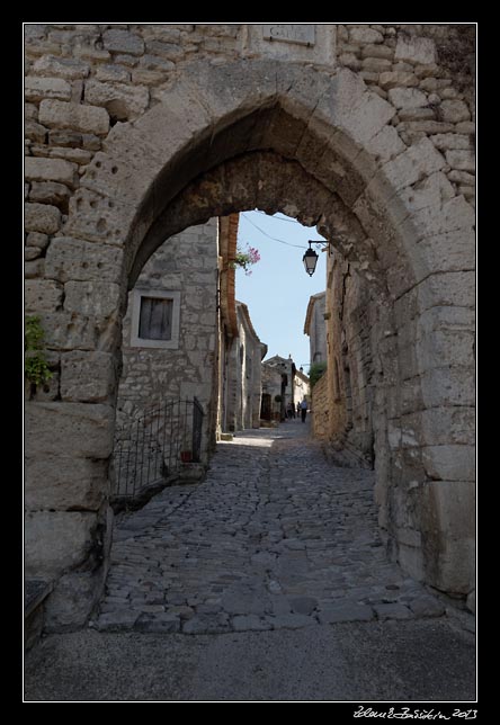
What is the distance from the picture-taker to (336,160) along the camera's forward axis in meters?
3.40

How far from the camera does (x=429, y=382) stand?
295 centimetres

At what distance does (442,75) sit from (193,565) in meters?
4.05

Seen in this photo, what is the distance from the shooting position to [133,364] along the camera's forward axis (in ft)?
27.7

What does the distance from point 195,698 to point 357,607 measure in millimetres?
1262

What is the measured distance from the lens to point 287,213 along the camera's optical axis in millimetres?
3836

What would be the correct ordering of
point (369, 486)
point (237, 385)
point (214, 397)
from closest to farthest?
point (369, 486), point (214, 397), point (237, 385)

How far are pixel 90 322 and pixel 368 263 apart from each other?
219 centimetres

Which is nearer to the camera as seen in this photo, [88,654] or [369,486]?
[88,654]

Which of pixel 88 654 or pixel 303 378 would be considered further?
pixel 303 378

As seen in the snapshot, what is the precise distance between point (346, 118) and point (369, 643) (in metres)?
3.19

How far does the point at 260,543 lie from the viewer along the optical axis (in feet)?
14.2

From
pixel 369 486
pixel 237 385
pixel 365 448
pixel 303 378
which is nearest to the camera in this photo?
pixel 369 486

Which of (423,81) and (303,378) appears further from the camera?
(303,378)

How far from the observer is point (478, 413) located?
2799 millimetres

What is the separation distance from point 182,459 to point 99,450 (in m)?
5.44

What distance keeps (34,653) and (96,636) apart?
294 mm

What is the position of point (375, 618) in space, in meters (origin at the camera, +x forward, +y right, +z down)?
(2.63, 0.71, 1.45)

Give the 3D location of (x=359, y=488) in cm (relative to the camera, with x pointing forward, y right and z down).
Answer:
(638, 151, 173)

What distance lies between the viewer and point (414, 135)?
3.21m

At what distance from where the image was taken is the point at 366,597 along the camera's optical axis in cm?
292

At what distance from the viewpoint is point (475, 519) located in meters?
2.71

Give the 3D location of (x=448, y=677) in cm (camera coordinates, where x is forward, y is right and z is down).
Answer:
(204, 87, 138)
